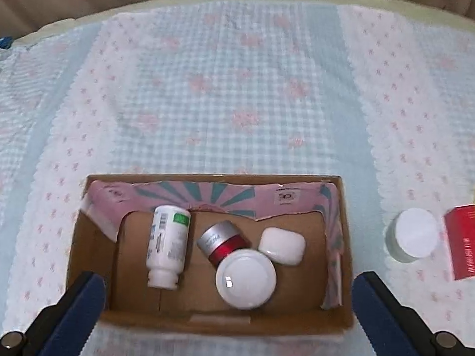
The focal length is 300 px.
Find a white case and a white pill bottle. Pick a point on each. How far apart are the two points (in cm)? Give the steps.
White case: pixel (282, 245), depth ≈ 36.6 cm
White pill bottle: pixel (168, 245), depth ≈ 36.1 cm
Difference in the image plane ≈ 14.0 cm
Depth difference = 36.6 − 36.1 = 0.5 cm
Distance = √(difference in the image plane² + depth difference²) = √(14.0² + 0.5²) = 14.0 cm
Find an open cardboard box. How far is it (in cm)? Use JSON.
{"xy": [225, 322], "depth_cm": 29.4}
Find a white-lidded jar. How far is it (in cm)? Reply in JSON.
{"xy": [246, 278], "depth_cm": 32.5}
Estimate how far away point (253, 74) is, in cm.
50.6
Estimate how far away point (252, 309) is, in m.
0.349
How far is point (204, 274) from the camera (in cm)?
38.0
